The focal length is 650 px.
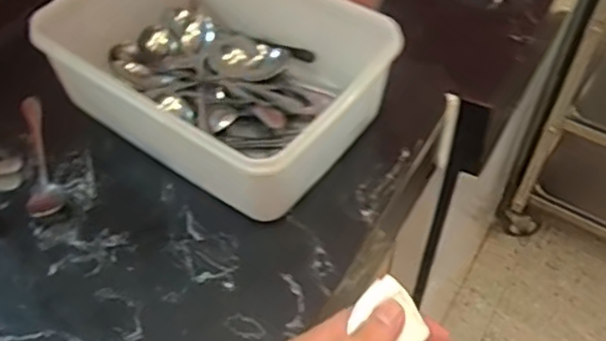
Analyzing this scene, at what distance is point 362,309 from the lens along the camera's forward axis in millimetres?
421

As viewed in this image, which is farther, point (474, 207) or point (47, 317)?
point (474, 207)

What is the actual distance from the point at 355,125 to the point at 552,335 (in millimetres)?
1445

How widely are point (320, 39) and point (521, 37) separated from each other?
0.206 meters

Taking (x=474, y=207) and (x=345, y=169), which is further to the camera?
(x=474, y=207)

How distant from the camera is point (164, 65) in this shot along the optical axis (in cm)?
66.2

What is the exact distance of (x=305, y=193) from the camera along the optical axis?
1.818ft

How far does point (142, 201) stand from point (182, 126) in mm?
112

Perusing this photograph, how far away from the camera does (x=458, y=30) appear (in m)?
0.710

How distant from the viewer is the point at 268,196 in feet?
1.739

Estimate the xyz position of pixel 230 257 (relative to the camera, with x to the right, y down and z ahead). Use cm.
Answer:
(-5.9, 7.0, 52.2)

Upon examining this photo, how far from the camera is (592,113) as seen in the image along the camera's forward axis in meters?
1.730

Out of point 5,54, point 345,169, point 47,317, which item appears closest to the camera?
point 47,317

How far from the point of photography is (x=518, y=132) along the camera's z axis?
1708 mm

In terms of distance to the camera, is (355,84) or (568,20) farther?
(568,20)

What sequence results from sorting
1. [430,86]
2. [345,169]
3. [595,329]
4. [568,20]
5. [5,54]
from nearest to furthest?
1. [345,169]
2. [430,86]
3. [5,54]
4. [568,20]
5. [595,329]

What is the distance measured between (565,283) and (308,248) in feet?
5.151

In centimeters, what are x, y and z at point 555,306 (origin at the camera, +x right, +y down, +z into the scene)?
(68.3, 37.1, 184.8)

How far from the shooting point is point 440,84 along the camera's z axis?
25.46 inches

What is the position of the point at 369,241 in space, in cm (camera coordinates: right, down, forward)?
(5.6, 6.0, 56.0)

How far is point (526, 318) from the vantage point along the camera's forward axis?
71.88 inches

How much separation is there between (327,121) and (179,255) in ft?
0.530

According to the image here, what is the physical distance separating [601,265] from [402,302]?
1.697 meters
